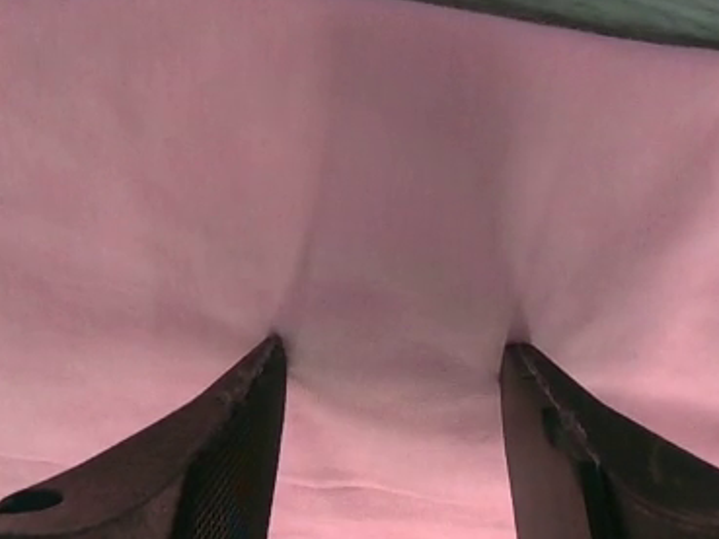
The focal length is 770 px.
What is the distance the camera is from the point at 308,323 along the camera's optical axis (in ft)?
0.476

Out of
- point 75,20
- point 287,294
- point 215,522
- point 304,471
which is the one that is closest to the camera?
point 215,522

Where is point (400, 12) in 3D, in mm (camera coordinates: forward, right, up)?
(112, 6, 38)

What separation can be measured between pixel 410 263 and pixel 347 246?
11mm

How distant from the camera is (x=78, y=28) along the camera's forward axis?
0.384 feet

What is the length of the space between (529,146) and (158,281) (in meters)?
0.070

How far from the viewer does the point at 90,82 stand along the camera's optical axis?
0.399 ft

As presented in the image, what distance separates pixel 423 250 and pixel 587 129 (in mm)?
35

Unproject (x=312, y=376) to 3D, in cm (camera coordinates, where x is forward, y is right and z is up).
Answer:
(15.2, -0.9, -2.1)

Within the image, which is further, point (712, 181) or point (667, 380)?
point (667, 380)

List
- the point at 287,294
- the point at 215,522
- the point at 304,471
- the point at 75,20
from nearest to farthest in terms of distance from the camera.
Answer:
the point at 215,522, the point at 75,20, the point at 287,294, the point at 304,471

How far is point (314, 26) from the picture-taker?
0.374 ft

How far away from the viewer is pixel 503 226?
0.428 feet

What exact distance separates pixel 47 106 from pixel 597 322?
10.1 centimetres

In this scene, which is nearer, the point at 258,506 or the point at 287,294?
the point at 258,506

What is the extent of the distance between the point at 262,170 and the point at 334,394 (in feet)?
0.163

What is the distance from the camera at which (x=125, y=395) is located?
6.20 inches

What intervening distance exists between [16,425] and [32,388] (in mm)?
11

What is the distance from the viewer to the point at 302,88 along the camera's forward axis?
0.392ft

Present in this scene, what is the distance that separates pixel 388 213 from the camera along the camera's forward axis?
13.1 centimetres

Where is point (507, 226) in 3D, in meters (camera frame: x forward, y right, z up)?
(0.130, 0.026, 0.007)

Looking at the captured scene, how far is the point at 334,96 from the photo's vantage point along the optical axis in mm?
120

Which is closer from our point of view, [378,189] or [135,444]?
[135,444]
